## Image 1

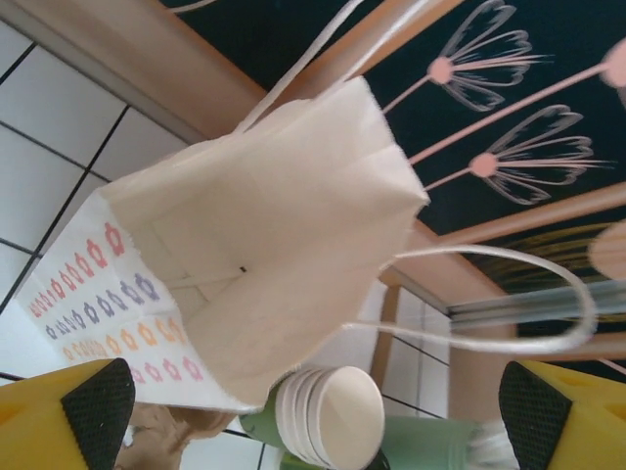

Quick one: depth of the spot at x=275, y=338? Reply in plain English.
It's roughly 23.7 cm from the lens.

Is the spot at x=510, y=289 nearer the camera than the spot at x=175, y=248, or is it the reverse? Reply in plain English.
Should be the spot at x=175, y=248.

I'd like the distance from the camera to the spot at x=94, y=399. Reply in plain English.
Roughly 8.0 cm.

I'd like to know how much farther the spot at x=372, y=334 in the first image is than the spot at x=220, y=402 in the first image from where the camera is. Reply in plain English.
Around 40.9 cm, I think.

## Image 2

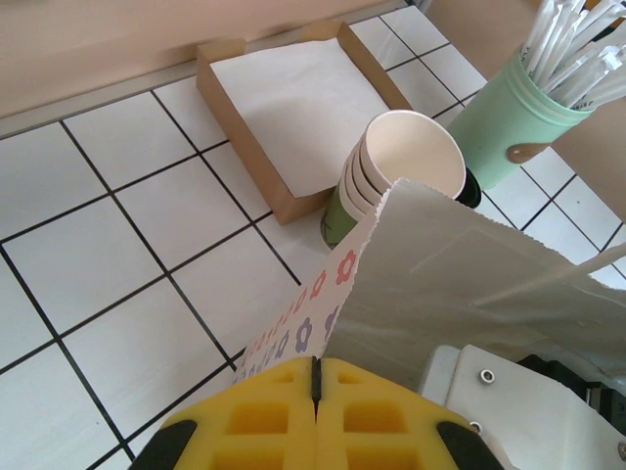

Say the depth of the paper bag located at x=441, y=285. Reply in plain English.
Close to 18.8 cm.

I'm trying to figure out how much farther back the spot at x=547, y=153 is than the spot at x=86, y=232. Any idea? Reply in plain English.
I'd say 25.6 cm.

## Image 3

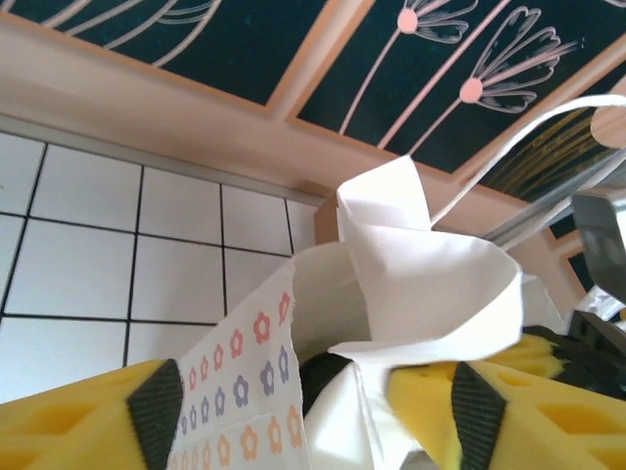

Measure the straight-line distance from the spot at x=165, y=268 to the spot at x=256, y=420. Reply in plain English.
It's about 30.5 cm.

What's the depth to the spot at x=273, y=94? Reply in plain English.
I'd say 46.5 cm.

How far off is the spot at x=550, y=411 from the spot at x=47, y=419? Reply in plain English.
Best guess: 9.2 cm.

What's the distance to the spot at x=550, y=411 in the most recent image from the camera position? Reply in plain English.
It's roughly 7.0 cm from the lens.

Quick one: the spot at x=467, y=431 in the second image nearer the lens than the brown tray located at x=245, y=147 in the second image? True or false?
true

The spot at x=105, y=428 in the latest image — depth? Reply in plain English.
6.3 cm, roughly.

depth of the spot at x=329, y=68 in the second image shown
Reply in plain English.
Roughly 49.6 cm from the viewpoint.

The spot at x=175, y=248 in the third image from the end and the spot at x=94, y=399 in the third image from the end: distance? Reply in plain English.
I get 37.7 cm.

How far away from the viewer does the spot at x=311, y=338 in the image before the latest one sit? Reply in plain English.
It's roughly 12.8 cm from the lens.

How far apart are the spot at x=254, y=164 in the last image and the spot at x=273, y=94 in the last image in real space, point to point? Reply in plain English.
I get 12.1 cm.

